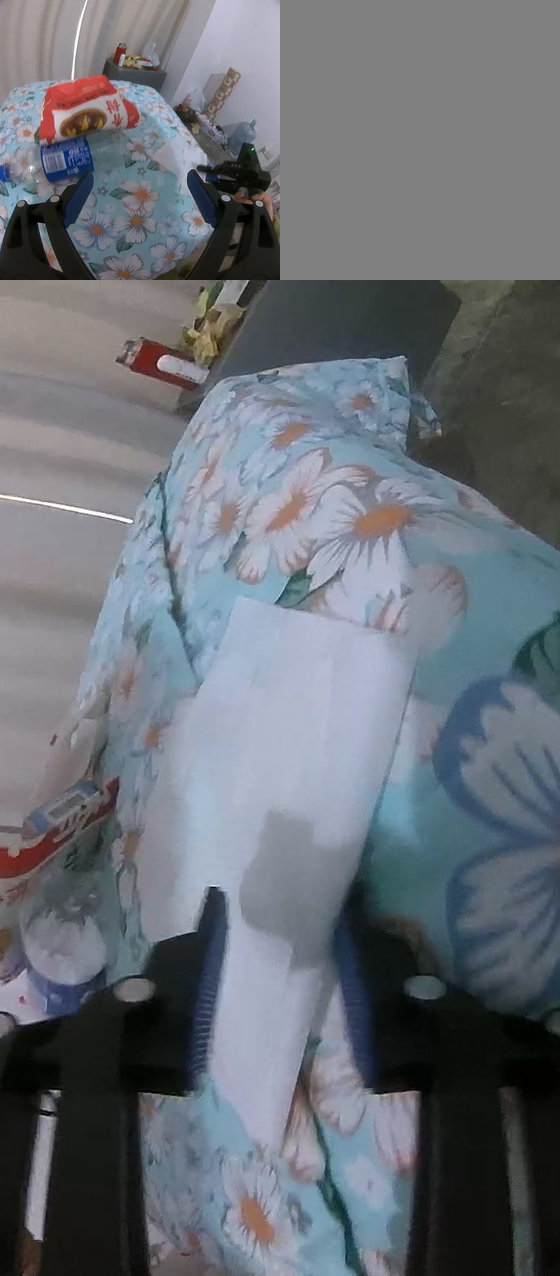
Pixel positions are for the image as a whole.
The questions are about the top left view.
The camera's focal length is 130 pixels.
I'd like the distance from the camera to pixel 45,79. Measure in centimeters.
The camera is 80.0 centimeters from pixel 45,79.
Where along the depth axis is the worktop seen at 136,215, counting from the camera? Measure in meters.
Approximately 0.193 meters.
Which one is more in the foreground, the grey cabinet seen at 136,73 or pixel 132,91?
Pixel 132,91, I think.
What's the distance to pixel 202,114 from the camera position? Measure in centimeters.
Around 146.3 centimeters.
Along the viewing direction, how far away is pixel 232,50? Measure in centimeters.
Pixel 232,50 sits about 103.6 centimeters away.
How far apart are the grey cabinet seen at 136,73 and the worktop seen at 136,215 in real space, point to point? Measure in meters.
Straight line: 1.042 meters.
